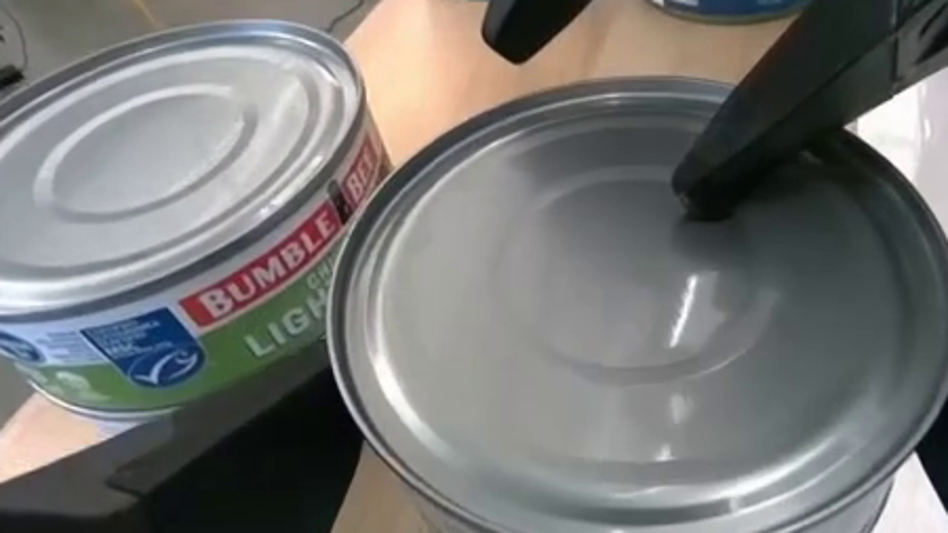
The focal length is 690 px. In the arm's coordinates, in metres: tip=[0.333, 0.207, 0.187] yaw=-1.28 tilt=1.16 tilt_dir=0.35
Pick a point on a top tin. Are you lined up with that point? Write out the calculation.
Top tin: pixel (645, 306)
Going straight down, the gripper lands at: (638, 355)
Error right in the image ≈ 0.002 m
Error up in the image ≈ -0.004 m
Image right, in the arm's axes = (cos(yaw), sin(yaw)) = (cos(-1.28), sin(-1.28)) = (0.287, -0.958)
Image up, in the arm's axes = (-sin(yaw), cos(yaw)) = (0.958, 0.287)
Move = error right × image right + error up × image up = 0.002 × (0.287, -0.958) + (-0.004) × (0.958, 0.287) = (-0.003, -0.003) m
New position = tip + move = (0.333, 0.207) + (-0.003, -0.003) = (0.330, 0.204) m
Length of the move = √((-0.003)² + (-0.003)²) = 0.004 m
Lined up (within 0.02 m)? 0.004 < 0.02, so yes
